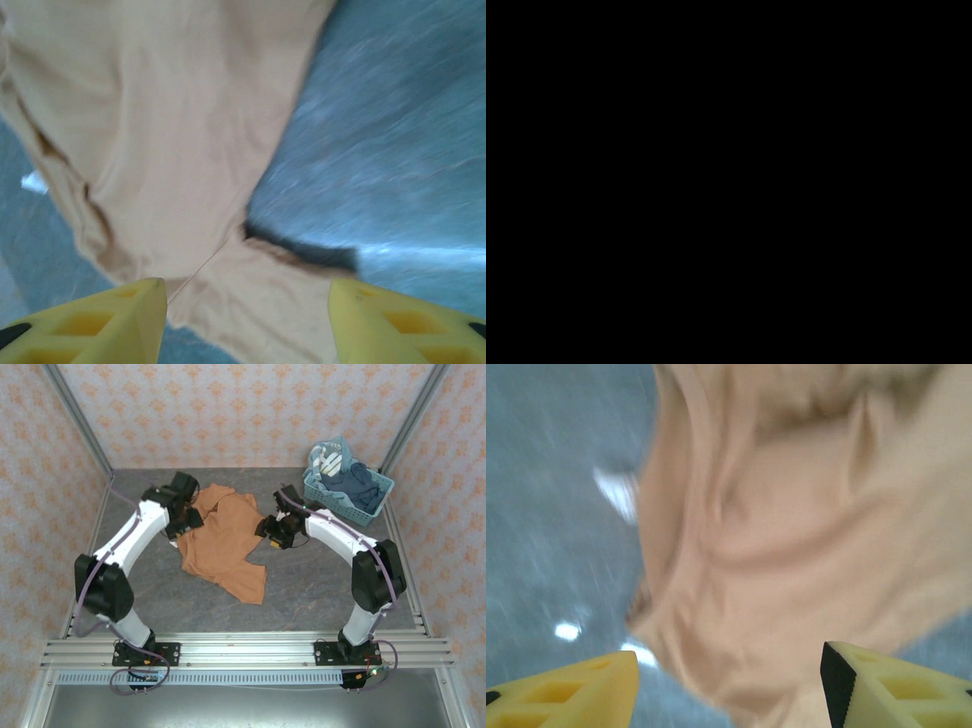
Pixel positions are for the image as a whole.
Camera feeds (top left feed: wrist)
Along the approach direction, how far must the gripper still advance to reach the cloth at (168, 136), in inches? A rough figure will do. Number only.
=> 6
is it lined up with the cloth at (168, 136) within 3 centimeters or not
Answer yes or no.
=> No
